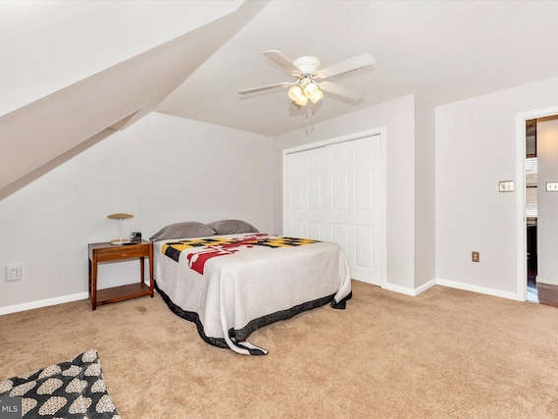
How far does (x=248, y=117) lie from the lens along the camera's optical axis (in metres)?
3.84

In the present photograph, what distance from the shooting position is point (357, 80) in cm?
278

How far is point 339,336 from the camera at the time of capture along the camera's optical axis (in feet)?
7.22

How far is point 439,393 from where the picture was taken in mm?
1575

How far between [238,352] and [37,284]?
2401mm

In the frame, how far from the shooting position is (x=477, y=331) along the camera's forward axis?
2.34 m

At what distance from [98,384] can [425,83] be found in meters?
3.70

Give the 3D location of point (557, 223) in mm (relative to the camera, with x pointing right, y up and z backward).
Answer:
(3545, -174, -3669)

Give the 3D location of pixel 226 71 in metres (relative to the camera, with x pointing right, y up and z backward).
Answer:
(-0.48, 1.24, -2.46)

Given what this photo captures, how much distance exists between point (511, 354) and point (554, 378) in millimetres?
253

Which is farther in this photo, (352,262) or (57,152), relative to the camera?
(352,262)

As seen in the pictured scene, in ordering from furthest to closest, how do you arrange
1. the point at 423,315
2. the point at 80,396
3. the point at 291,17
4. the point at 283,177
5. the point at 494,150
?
the point at 283,177, the point at 494,150, the point at 423,315, the point at 291,17, the point at 80,396

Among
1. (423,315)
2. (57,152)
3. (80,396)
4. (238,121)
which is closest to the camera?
(80,396)

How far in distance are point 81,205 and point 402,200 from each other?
3.69m

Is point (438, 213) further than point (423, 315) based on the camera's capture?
Yes

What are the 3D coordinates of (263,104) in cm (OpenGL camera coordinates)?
(-20, 129, -337)

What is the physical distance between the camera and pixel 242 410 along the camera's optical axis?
141 centimetres

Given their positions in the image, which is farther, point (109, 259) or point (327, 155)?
point (327, 155)

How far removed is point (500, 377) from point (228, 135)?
4008 mm

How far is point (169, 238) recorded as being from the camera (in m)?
3.34

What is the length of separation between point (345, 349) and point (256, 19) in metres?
2.33

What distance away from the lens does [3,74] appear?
808 mm

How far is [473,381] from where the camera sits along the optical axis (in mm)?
1692
